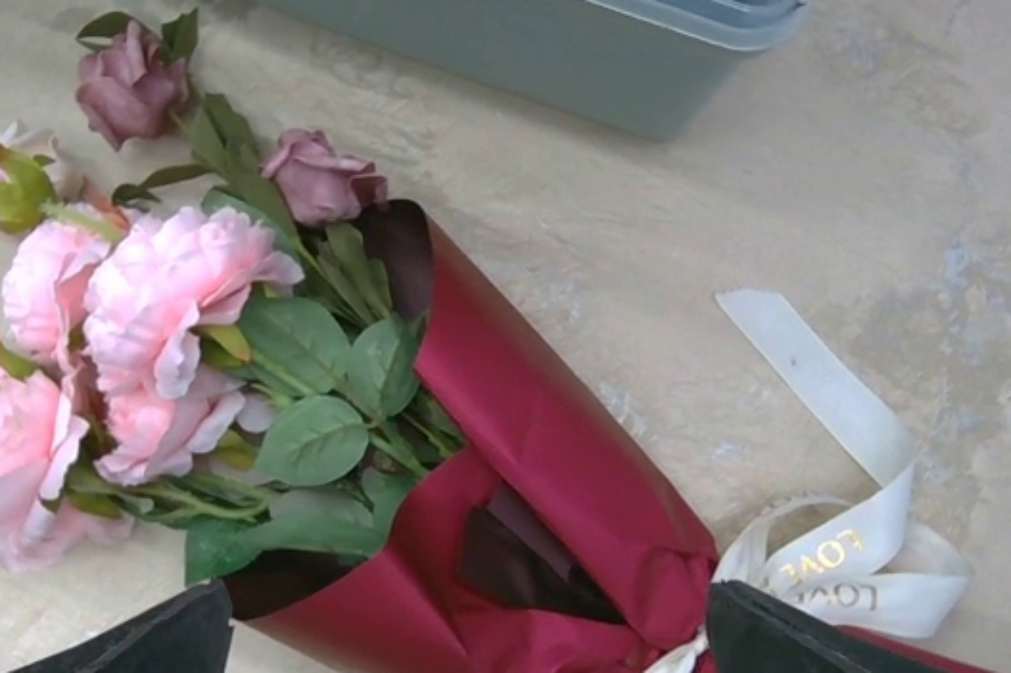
**Question:** After a left-right mirror of this image, would the pink bloom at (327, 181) sit in the right or left half?
**Answer:** Right.

**Question:** Sweeping upward from the bottom border of the picture, would the bouquet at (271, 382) be reached after the pink bloom?
**Answer:** No.

**Question:** Which vertical edge of the frame is the closest one to the bouquet, left or right?
**Answer:** Left.

